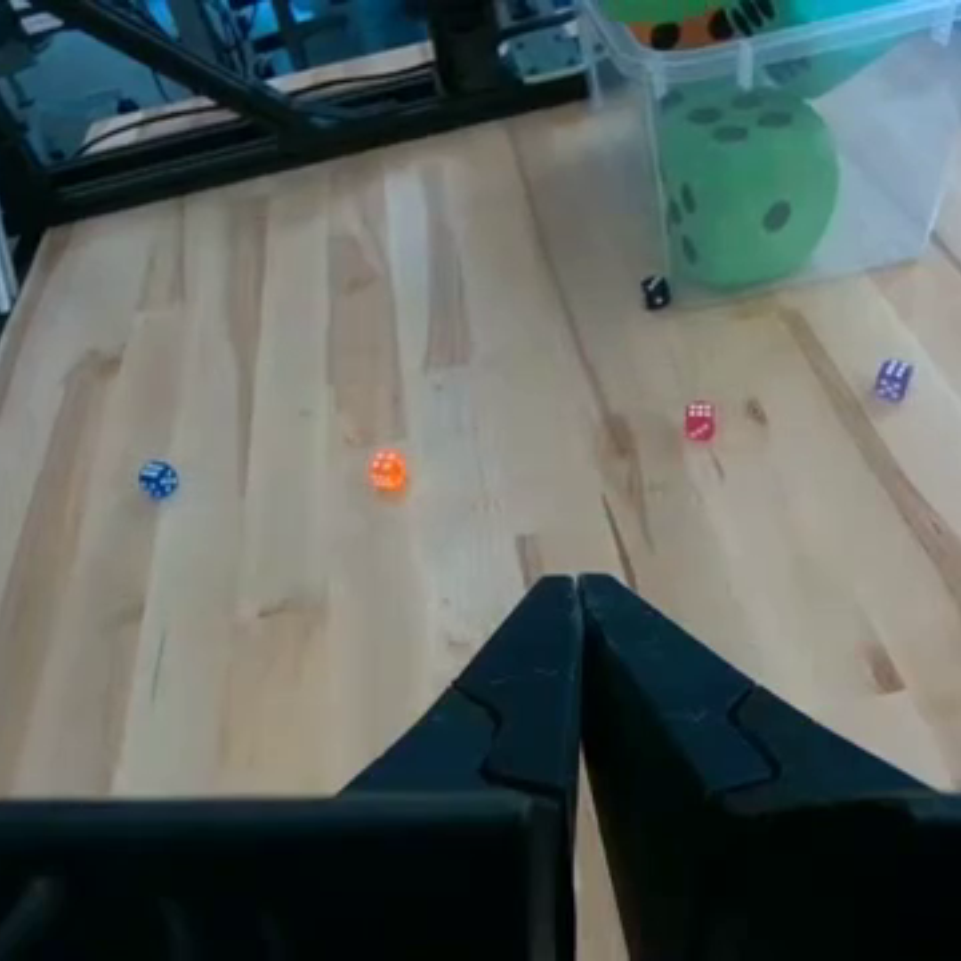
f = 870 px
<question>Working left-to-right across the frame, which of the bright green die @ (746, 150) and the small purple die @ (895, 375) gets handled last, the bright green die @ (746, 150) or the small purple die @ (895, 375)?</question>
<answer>The small purple die.</answer>
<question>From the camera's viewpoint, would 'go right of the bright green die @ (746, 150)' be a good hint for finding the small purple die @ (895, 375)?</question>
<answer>Yes.</answer>
